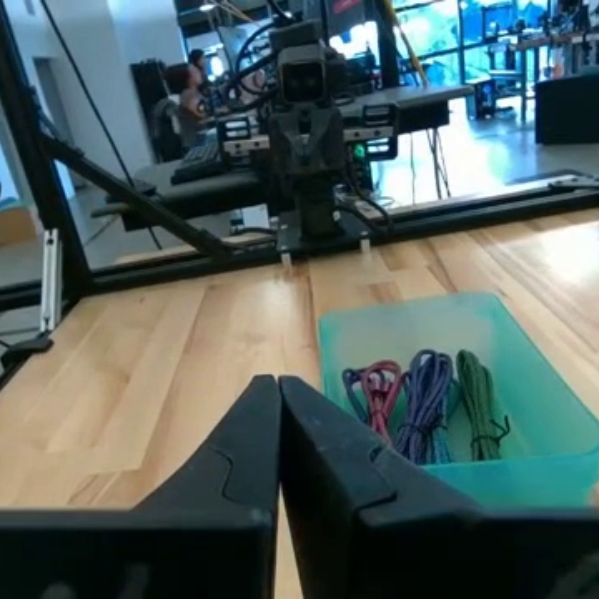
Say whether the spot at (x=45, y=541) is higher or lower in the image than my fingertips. Lower.
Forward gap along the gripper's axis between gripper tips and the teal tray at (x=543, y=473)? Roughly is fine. 9 cm.
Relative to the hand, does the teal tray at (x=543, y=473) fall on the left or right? Right.
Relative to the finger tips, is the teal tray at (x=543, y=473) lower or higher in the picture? Lower.
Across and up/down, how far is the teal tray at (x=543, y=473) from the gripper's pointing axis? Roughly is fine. Right by 12 cm / down by 10 cm.
